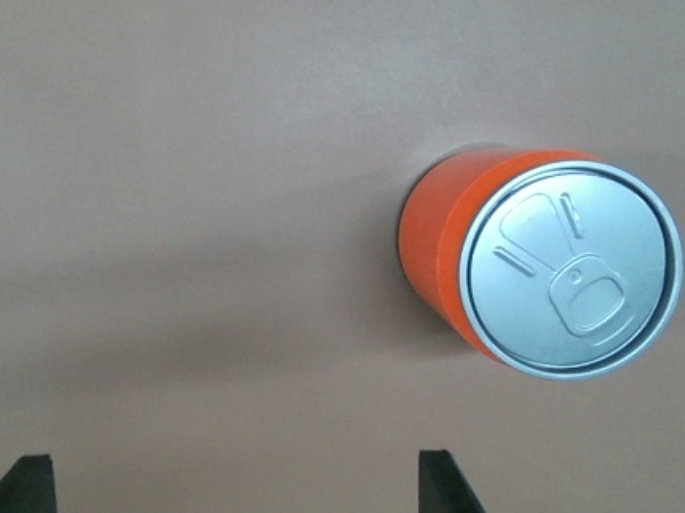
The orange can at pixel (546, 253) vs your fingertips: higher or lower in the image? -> higher
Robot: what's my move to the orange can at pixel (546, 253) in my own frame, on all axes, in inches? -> 8.3 in to the right, then 0.5 in up, then 11.4 in forward
